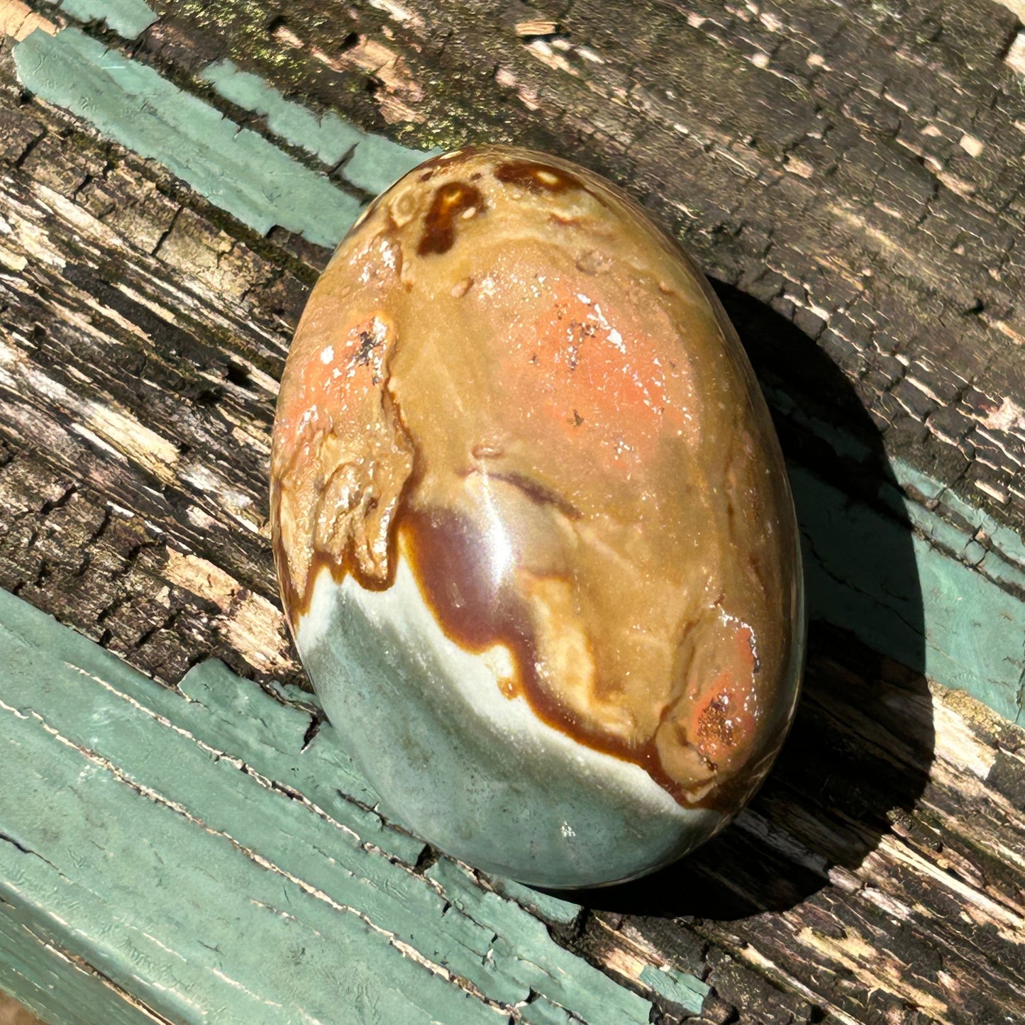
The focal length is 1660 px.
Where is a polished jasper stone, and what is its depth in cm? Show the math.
Pixel: (533, 522)
Opposite edges: (456, 153), (610, 880)
Span in pixels = √((610 − 456)² + (880 − 153)²) = 743 px
Actual span ≈ 6.9 cm
Depth = focal length × actual span / span in pixels = 1660 × 6.9 / 743 = 15.4 cm
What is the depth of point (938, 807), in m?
0.18
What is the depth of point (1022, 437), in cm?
18.5
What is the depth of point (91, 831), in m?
0.18
